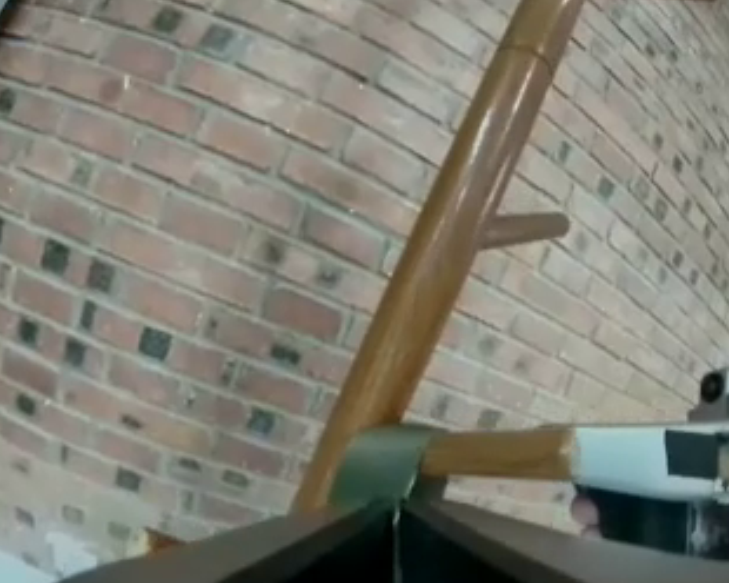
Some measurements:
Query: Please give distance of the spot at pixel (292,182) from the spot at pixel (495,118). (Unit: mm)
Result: roughly 352 mm
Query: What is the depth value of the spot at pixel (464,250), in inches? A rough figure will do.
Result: roughly 6 in
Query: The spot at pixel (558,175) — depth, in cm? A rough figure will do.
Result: roughly 53 cm
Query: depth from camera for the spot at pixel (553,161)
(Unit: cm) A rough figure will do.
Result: roughly 52 cm
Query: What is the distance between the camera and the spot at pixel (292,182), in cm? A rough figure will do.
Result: roughly 46 cm
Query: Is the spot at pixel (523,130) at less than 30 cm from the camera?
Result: yes
